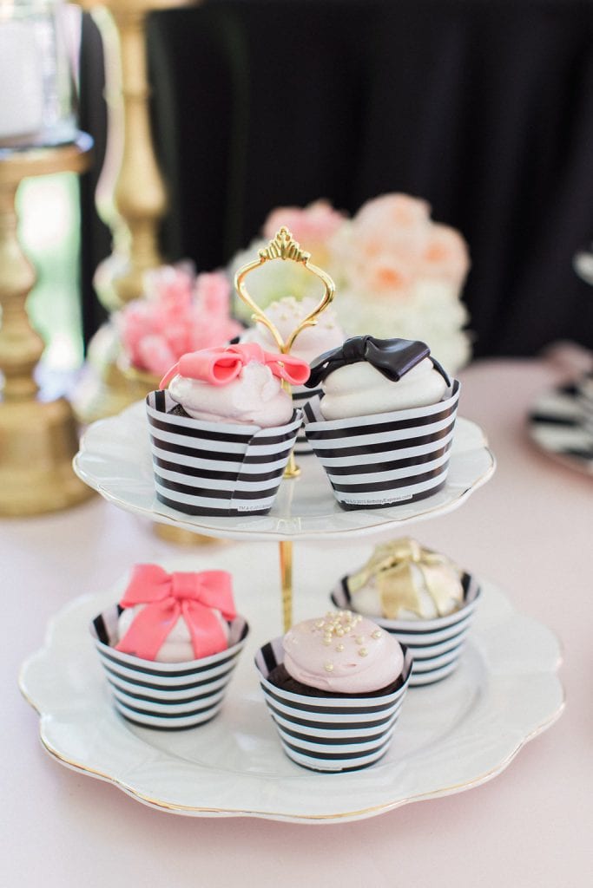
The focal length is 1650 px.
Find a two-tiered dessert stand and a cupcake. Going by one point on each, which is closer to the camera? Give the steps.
Two-tiered dessert stand: pixel (244, 728), depth ≈ 86.2 cm
Cupcake: pixel (381, 421), depth ≈ 76.9 cm
Depths: 76.9 < 86.2
Closer to the camera: cupcake
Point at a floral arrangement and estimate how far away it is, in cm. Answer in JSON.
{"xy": [377, 270], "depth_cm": 115.4}
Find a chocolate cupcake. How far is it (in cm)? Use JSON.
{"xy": [223, 430], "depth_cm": 76.1}
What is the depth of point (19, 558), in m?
1.056
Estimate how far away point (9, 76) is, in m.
1.045
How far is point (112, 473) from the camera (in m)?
0.809
